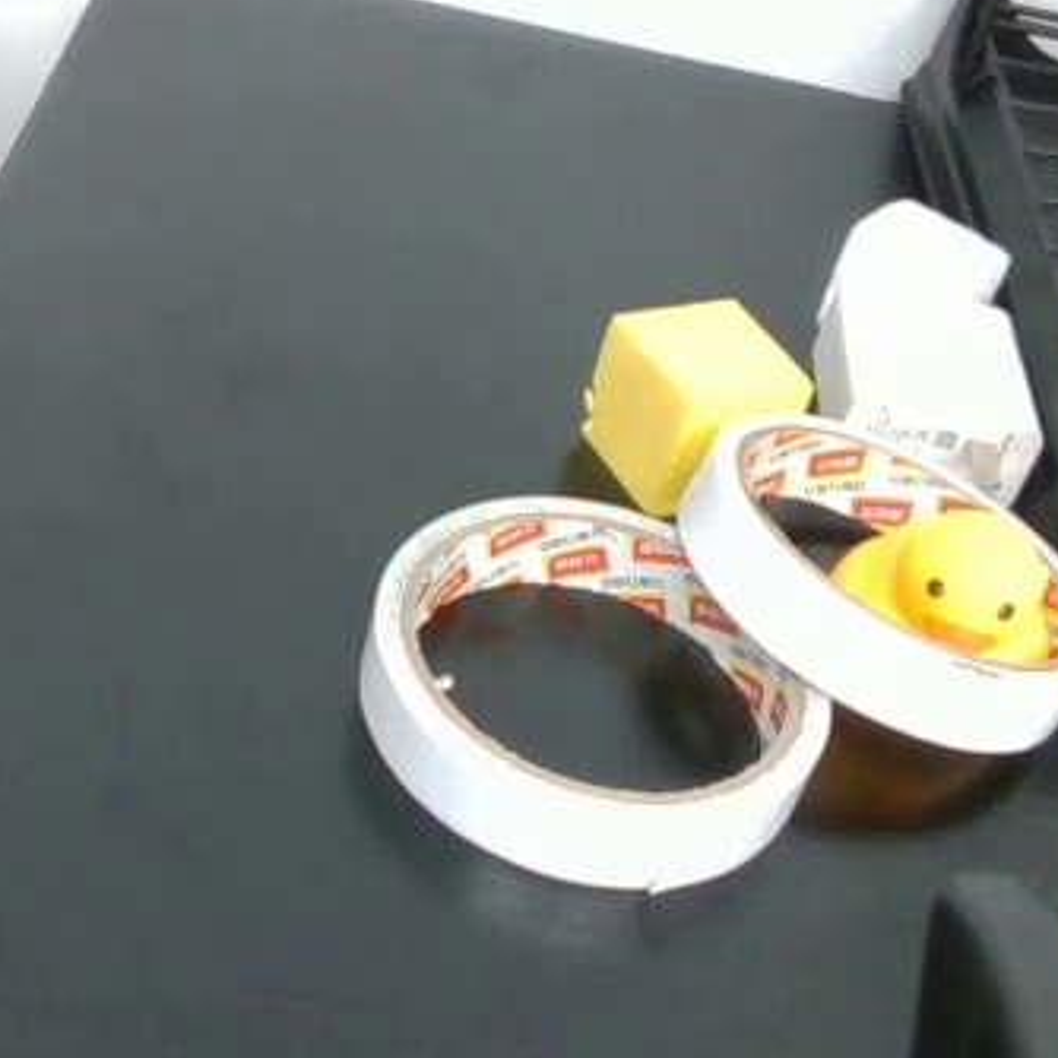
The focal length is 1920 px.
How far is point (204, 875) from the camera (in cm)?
34.3
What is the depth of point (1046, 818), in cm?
39.7
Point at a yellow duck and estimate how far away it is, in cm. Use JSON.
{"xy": [961, 578], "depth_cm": 39.3}
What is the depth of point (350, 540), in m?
0.422
